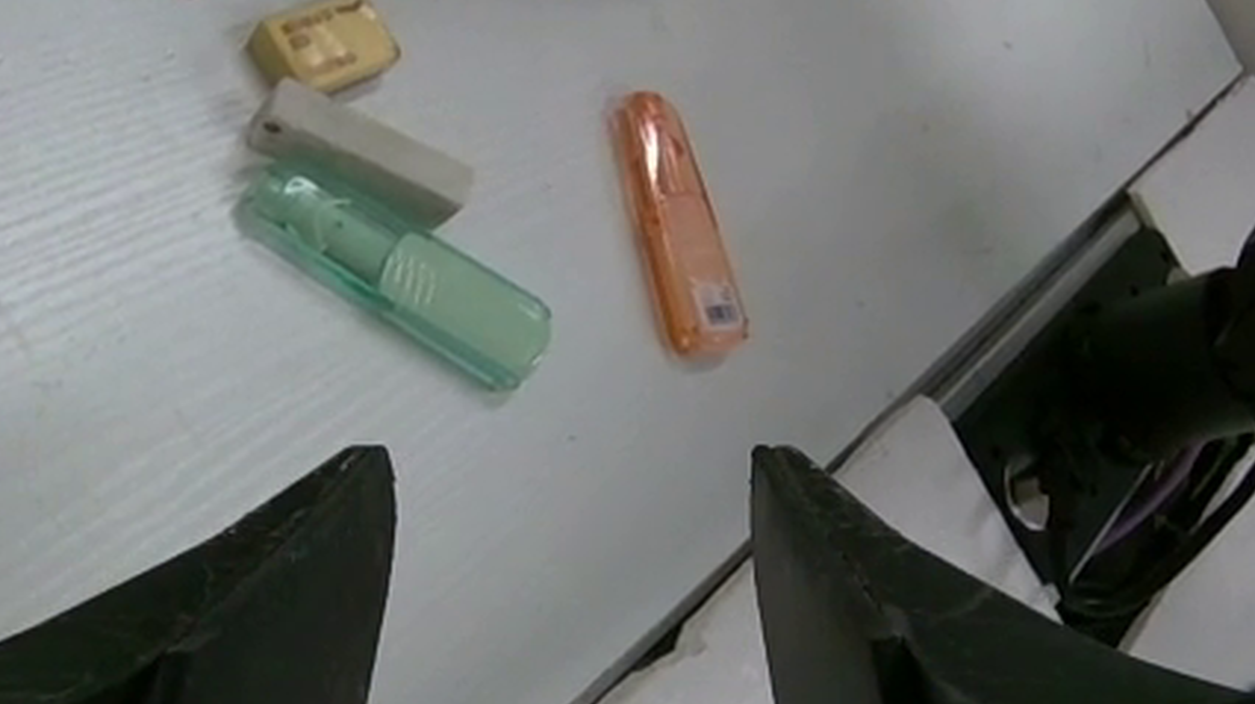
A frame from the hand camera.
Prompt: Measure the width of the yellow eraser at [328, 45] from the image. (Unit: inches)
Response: Around 0.9 inches, I'd say.

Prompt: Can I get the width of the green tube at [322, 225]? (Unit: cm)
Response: It's about 2.3 centimetres across.

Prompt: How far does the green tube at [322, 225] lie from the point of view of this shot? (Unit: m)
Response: Somewhere near 0.283 metres.

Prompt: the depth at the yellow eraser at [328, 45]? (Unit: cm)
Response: About 29.5 centimetres from the camera.

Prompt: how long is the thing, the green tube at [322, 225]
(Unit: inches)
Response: Around 3.3 inches, longest side.

